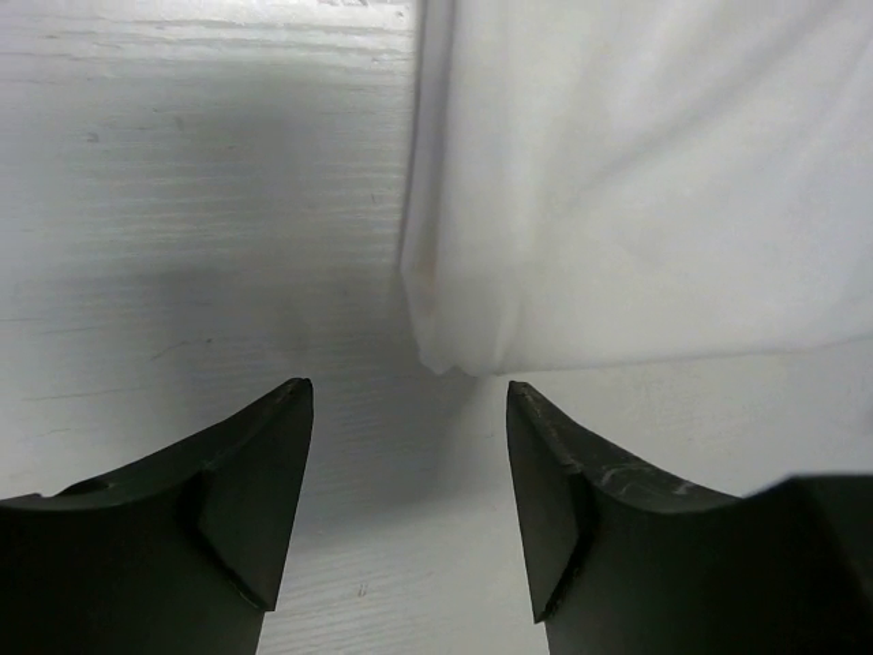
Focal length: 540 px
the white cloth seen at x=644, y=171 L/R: right
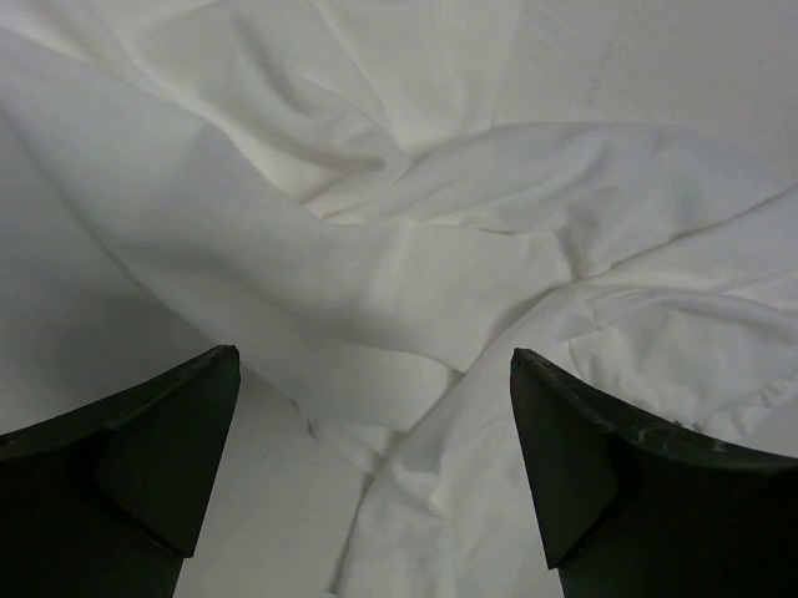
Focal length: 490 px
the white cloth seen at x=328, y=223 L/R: left
